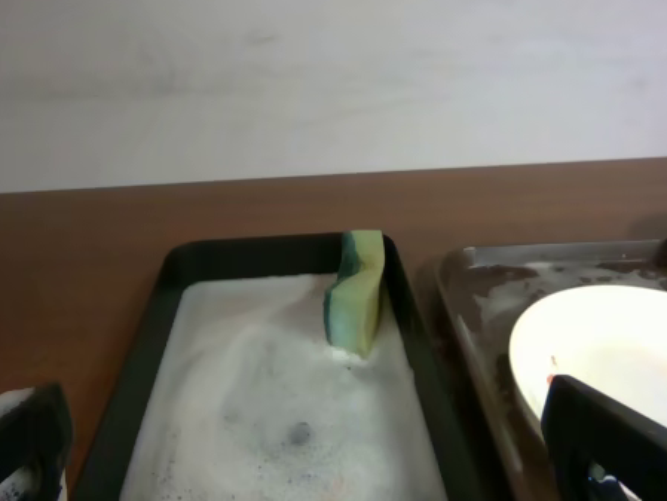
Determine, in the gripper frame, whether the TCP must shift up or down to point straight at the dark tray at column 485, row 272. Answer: down
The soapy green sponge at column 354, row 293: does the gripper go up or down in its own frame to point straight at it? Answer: down
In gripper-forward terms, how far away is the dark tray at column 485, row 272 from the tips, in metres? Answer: 0.294 metres
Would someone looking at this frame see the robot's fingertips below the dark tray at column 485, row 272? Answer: yes
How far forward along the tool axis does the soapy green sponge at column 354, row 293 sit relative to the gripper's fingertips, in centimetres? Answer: 20.5 centimetres
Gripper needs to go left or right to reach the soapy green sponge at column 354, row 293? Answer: right
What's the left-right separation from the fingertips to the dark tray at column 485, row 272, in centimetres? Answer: 15.3 centimetres to the right
